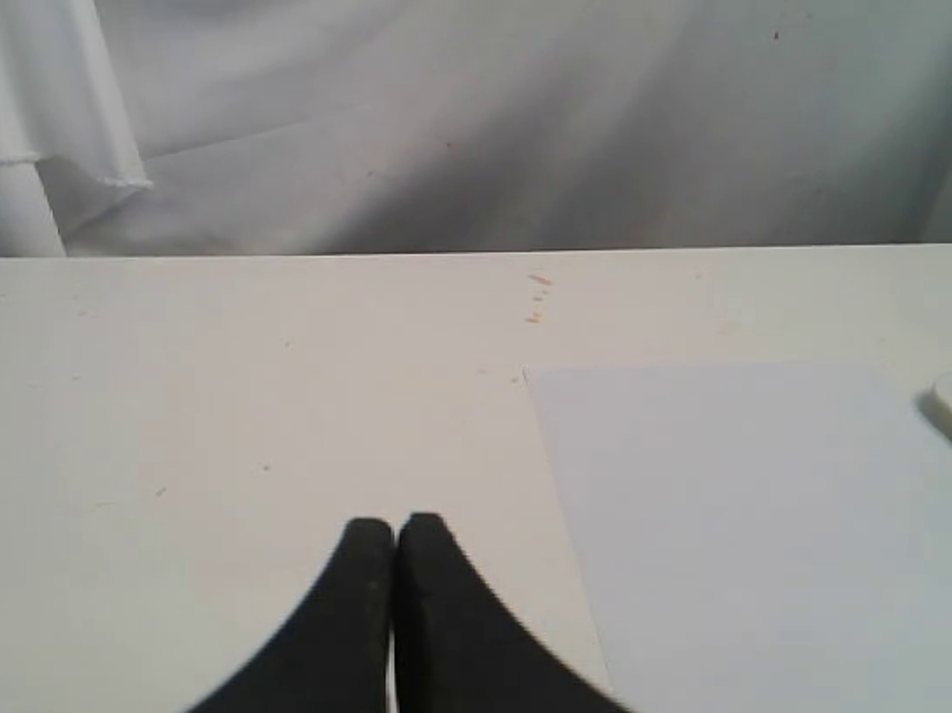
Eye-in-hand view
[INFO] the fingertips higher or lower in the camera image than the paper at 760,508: lower
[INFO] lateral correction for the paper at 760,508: right
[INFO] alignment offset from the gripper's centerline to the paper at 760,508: right by 185 mm; down by 141 mm
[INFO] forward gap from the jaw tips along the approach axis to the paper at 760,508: 285 mm
